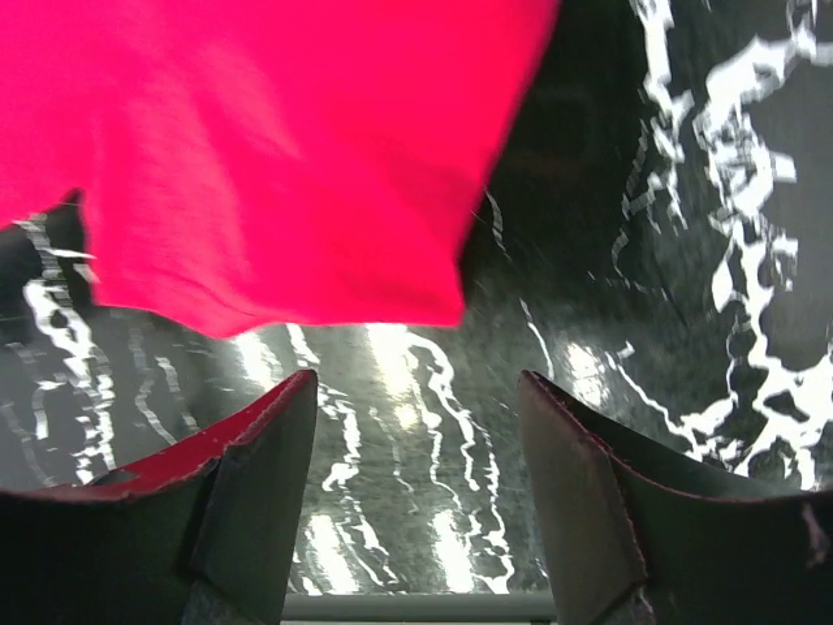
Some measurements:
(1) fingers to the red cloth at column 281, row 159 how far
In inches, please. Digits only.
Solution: 4.2
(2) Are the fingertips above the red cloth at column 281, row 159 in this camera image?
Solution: no
